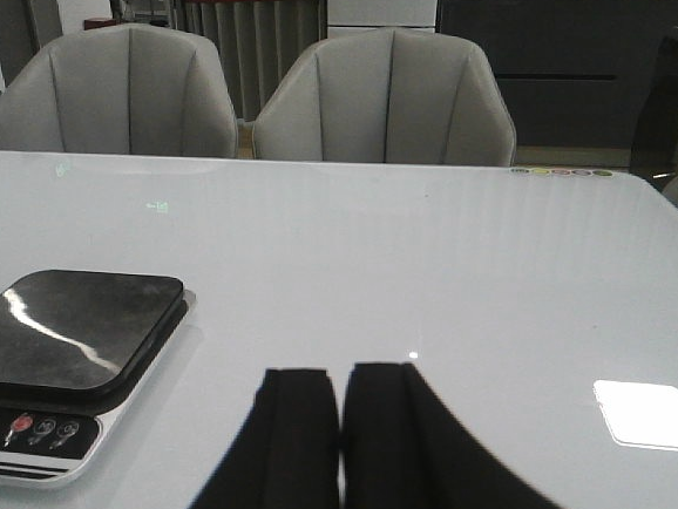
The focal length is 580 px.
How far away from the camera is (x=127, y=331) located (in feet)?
1.304

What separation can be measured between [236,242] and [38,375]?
0.290m

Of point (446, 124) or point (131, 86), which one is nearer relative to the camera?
point (446, 124)

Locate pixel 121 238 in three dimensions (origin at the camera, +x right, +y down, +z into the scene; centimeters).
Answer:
(-23.8, -1.7, 62.9)

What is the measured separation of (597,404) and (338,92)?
871 millimetres

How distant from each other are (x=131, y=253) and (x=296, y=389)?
0.529m

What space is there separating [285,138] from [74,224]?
523 millimetres

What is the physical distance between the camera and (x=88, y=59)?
1164 mm

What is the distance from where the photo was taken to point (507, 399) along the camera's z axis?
40.0cm

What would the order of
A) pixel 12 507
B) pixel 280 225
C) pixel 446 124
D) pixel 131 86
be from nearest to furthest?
pixel 12 507 < pixel 280 225 < pixel 446 124 < pixel 131 86

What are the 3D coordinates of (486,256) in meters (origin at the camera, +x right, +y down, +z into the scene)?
(0.151, 0.002, 0.596)

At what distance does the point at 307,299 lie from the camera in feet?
1.692

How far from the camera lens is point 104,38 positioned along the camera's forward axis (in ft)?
3.845

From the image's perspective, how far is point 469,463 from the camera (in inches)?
3.27

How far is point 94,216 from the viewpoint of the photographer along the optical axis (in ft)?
2.258

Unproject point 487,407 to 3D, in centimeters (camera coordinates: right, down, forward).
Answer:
(9.9, 10.3, 39.2)

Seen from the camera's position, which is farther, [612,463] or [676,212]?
[676,212]

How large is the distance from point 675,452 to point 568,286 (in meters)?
0.202

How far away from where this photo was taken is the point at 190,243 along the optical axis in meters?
0.621

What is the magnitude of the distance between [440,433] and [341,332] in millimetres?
379

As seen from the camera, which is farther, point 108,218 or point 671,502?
point 108,218

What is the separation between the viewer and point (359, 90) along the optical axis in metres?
1.145

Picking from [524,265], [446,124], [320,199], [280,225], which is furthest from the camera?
[446,124]
